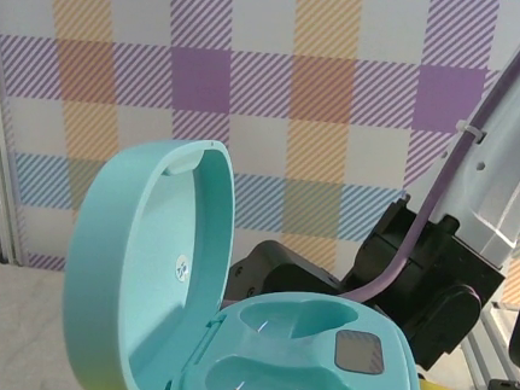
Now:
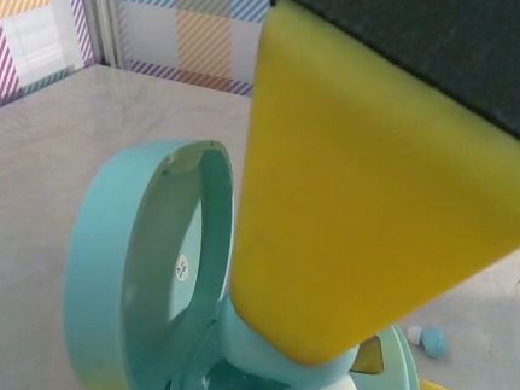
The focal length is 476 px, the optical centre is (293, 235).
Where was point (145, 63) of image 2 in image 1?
[43, 256]
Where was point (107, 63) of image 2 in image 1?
[5, 260]
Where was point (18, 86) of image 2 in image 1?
out of view
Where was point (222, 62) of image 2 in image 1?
hidden
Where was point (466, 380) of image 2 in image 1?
out of view
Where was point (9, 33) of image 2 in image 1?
out of view
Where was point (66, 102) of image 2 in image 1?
out of view
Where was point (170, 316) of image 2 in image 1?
moved
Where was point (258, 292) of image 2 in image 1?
out of view
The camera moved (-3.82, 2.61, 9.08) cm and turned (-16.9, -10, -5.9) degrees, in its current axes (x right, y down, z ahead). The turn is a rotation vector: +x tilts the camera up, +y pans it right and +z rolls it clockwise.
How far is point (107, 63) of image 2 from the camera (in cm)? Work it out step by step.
Same point in image 1: (5, 260)
Lens distortion: small
With the camera's turn undone = (5, 260) rotated by (16.9, 10, 5.9) degrees = (107, 96)
Parallax in y = 96 - 63 = 33 px
Pixels from centre = 96 - 235 = -139 px
Depth = (focal length · move down - pixels from centre · move ahead) / parallax = (476 · 2.61 - (-139) · 9.08) / 33 = (1242.36 - (-1262.12)) / 33 = 2504.48 / 33 = 75.9 cm
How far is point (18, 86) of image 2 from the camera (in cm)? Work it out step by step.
Same point in image 1: out of view, so can't triangulate
Depth ≈ 62.1 cm
